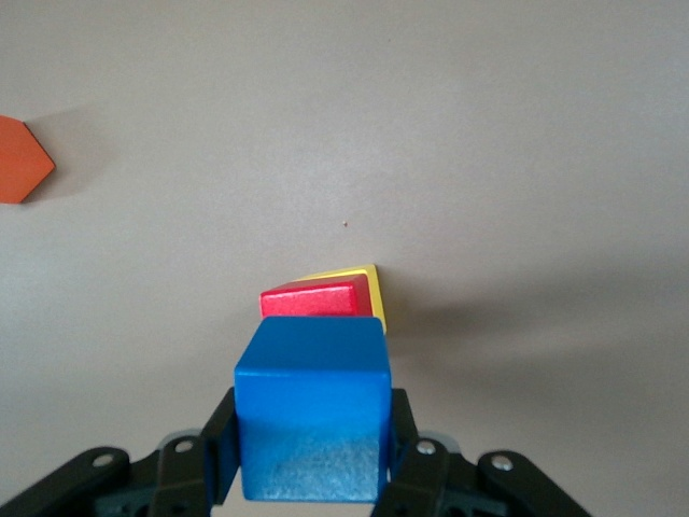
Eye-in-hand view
**Question:** For this image, is point 654,33 less than 0.2 m away from the camera?
**Answer:** nope

**Question:** Please estimate how far point 654,33 lies from point 636,472.
**Answer:** approx. 0.282 m

**Question:** Could you check which is nearer to the camera, point 656,449 or point 367,479?
**Answer:** point 367,479

**Question:** Estimate depth: point 636,472.
**Answer:** approx. 0.274 m

**Question:** Along the viewing direction, how far away is point 299,374?
**Answer:** approx. 0.131 m

**Question:** Estimate how far point 171,157 lies from point 34,36 in the physical scene.
**Answer:** approx. 0.157 m

**Question:** Estimate depth: point 34,36.
**Answer:** approx. 0.336 m

**Question:** From this vantage point, how far off is point 171,157?
**Answer:** approx. 0.321 m

